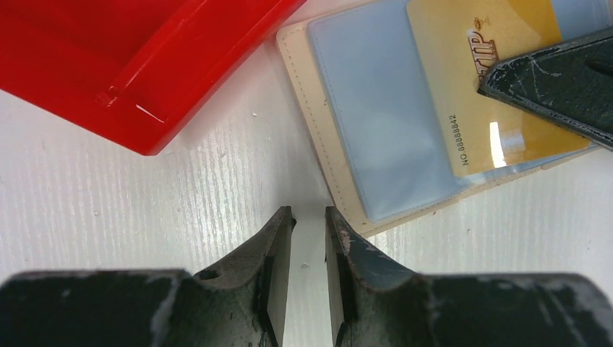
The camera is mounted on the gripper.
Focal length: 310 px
If the robot picked up the card holder located at (350, 53), which horizontal direction would it need to carry it to reach the gold card located at (471, 32)?
A. right
B. left
=> A
Advancing 4 centimeters: do the gripper fingertips pass the gold card located at (471, 32)?
A. Yes
B. No
=> B
Is 7.8 centimeters forward too far, in the sense that the gripper's fingertips would go past the card holder located at (350, 53)?
A. No
B. Yes
=> B
